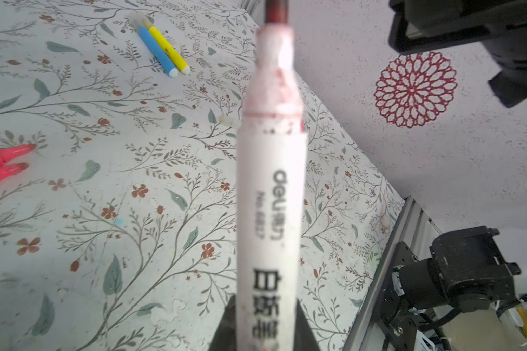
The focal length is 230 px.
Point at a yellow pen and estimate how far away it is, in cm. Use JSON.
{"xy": [162, 42], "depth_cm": 38.8}
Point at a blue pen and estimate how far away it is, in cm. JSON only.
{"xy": [171, 70], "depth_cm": 36.8}
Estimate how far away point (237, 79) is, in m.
0.479
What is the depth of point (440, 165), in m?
0.571
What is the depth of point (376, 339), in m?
0.314
